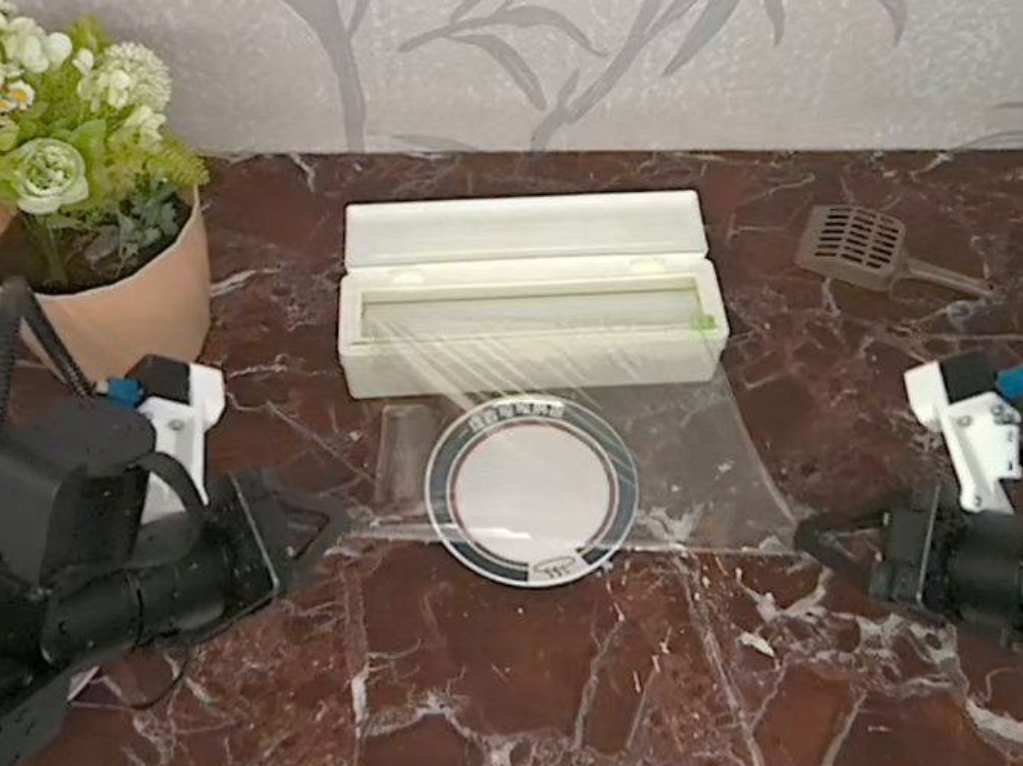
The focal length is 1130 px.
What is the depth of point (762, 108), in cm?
123.4
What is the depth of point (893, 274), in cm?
112.3
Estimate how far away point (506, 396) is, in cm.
98.7
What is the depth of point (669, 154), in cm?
124.2
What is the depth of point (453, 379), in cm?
87.9
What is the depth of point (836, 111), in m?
1.238
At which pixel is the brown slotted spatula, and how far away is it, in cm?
(836, 239), 114.7 cm
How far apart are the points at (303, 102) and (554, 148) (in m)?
0.278
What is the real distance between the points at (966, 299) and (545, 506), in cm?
48.6
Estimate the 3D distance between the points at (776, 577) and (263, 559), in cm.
52.4
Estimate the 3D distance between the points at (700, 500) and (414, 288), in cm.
31.8
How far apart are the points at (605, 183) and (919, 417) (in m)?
0.623
